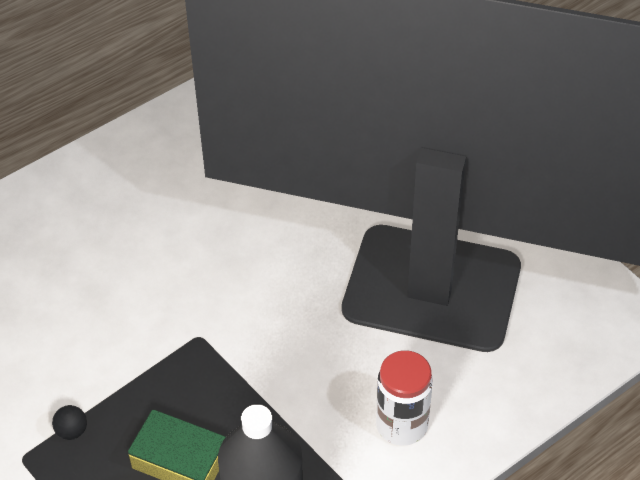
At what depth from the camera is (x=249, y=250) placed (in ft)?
6.25

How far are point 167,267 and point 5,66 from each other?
4.259 ft

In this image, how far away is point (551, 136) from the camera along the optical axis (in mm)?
1573

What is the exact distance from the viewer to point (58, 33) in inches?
121.43

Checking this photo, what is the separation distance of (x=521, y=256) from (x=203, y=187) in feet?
1.52

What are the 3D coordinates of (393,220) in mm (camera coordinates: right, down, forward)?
(103, -27, 1937)

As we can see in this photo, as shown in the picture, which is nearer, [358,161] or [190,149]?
[358,161]

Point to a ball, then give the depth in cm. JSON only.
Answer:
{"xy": [69, 422], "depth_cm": 169.0}

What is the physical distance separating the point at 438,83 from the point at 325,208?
43.5 cm

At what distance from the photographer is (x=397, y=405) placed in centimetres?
163.5

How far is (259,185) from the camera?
1.78 m

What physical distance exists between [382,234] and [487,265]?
5.96 inches

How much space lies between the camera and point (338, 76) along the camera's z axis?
5.221ft

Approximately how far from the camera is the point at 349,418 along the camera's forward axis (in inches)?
68.40

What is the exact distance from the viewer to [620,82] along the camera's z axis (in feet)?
4.86

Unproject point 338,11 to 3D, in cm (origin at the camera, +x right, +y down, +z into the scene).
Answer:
(2.0, -25.1, 151.3)

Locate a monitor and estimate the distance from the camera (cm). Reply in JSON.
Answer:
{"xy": [430, 139], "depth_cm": 163.1}

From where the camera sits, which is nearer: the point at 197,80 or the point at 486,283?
the point at 197,80

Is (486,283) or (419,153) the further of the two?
(486,283)
